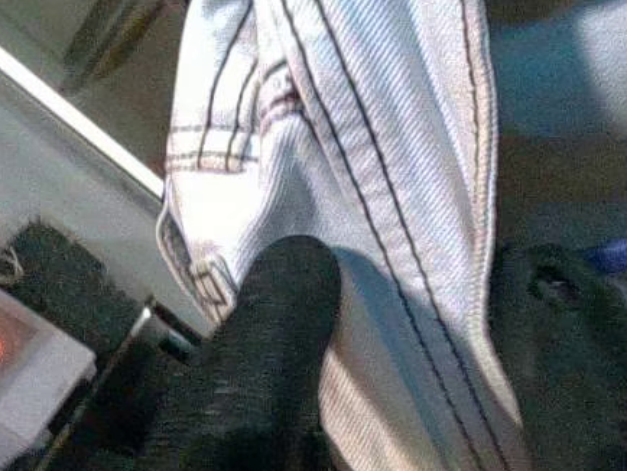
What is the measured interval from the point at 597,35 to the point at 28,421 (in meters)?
1.05

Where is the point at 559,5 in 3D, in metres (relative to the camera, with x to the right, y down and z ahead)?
(0.042, -0.039, 0.095)

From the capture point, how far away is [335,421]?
4.22 inches

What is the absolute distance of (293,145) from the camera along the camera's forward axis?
0.344ft

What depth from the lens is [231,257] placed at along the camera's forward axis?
115 mm

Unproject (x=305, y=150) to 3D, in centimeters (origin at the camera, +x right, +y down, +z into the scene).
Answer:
(-0.1, -1.5, 10.5)

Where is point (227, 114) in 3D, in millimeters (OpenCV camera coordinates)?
(-18, -26, 126)

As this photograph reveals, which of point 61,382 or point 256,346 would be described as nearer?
point 256,346

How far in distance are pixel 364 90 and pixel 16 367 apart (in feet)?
3.39

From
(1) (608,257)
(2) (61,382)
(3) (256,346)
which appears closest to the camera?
(3) (256,346)

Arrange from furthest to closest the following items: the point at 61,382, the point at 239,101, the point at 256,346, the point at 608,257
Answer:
the point at 61,382, the point at 239,101, the point at 608,257, the point at 256,346

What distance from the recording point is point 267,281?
0.09m

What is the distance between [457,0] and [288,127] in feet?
0.12

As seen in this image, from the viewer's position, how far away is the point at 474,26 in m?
0.08

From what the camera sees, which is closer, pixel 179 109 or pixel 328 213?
pixel 328 213

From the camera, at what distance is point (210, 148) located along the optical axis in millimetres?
128

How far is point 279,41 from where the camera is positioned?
10.0 centimetres

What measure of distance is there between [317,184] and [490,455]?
0.187ft

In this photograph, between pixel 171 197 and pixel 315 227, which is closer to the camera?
pixel 315 227

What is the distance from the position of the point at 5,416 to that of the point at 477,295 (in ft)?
3.38

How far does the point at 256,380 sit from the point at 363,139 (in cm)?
4.7

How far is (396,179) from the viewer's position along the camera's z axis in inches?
3.80

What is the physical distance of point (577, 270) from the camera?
0.08 metres
